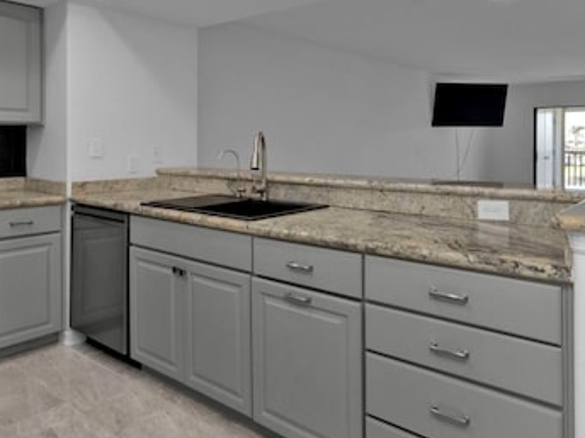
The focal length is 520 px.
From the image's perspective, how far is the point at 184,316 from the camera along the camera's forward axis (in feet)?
8.11

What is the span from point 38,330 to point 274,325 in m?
1.75

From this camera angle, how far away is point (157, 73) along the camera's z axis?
358 cm

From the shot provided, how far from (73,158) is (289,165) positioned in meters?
2.63

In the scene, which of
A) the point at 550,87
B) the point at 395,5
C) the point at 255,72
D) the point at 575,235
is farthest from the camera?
the point at 550,87

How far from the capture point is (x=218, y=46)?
448 cm

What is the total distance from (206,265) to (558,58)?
579 centimetres

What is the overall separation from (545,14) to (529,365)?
12.4ft

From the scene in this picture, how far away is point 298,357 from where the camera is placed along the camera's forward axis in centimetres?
201

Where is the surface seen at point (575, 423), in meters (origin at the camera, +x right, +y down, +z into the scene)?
(0.75, 0.53, 1.41)

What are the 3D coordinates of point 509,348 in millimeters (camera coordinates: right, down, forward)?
(615, 361, 1494)

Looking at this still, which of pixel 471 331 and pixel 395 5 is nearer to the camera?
pixel 471 331

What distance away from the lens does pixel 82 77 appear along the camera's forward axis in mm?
3169

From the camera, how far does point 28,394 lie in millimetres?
2635

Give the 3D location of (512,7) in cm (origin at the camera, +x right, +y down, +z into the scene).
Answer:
(180, -173, 401)

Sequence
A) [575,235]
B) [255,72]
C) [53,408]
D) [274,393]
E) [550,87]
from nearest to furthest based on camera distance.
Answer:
[575,235], [274,393], [53,408], [255,72], [550,87]

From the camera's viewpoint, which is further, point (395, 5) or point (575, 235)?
point (395, 5)

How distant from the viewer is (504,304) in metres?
1.49

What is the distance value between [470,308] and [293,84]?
4230 millimetres

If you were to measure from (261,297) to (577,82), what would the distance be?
9.00 meters

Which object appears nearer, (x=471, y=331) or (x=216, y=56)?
(x=471, y=331)

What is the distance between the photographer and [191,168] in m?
3.60

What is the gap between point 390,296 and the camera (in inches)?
67.7
